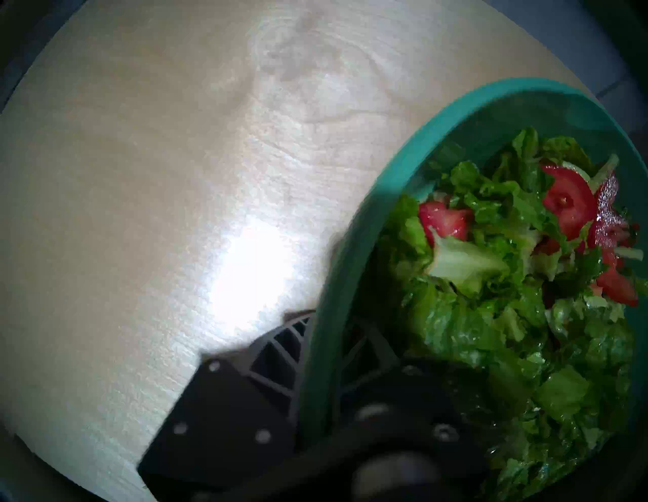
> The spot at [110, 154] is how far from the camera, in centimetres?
about 13.2 cm
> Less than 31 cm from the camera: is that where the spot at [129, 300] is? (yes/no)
yes
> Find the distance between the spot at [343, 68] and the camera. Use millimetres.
about 146 mm
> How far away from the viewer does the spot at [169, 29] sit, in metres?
about 0.142 m
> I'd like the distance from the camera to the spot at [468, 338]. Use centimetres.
about 8.9 cm
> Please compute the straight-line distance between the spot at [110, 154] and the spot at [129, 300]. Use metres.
about 0.091 m
